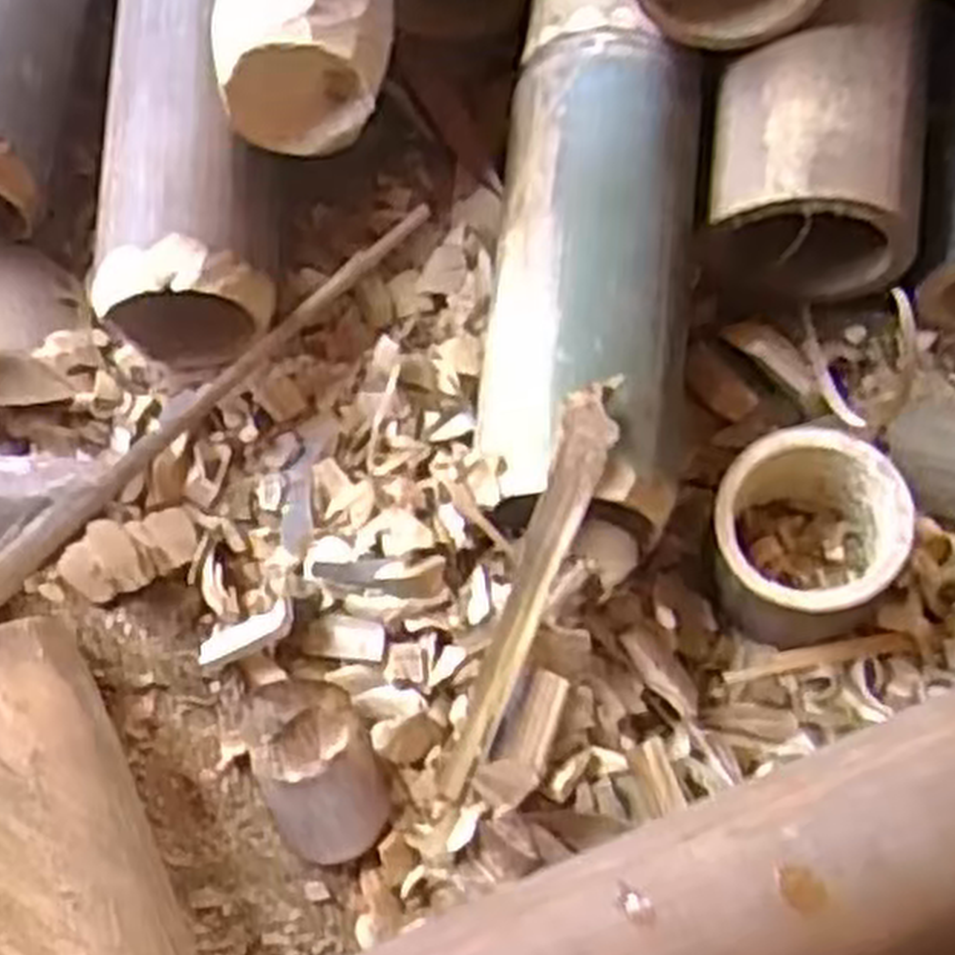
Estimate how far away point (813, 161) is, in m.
0.40
